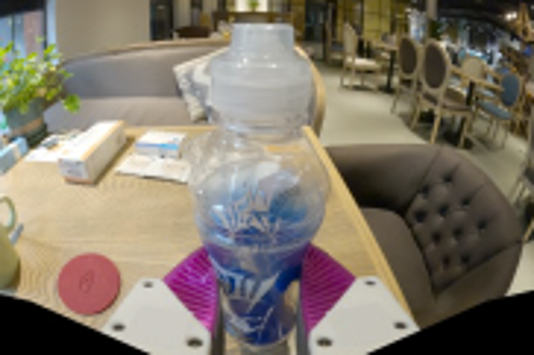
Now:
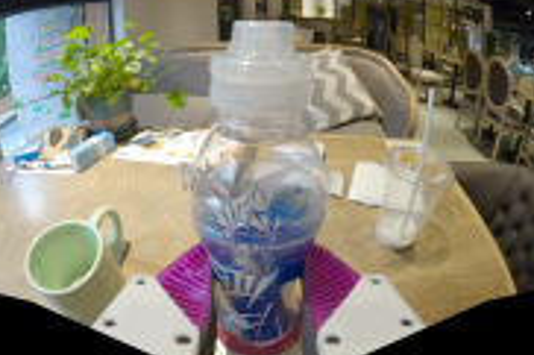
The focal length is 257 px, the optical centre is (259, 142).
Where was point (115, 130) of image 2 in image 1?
[28, 136]
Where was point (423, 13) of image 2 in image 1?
[362, 3]
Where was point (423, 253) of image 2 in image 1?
hidden
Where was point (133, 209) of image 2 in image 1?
[29, 200]
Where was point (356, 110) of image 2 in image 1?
hidden
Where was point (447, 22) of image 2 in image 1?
[389, 10]
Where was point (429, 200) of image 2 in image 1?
hidden
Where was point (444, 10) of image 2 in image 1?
out of view
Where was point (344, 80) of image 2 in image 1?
hidden
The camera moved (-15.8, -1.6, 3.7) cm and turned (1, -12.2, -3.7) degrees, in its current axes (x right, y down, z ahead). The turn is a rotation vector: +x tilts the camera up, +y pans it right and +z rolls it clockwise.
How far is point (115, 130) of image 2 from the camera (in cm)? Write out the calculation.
In image 1: (28, 136)
Lens distortion: too large to triangulate
Depth ~ 56.0 cm
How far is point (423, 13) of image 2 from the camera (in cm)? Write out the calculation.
In image 1: (362, 3)
Lens distortion: too large to triangulate
Depth ~ 472.8 cm
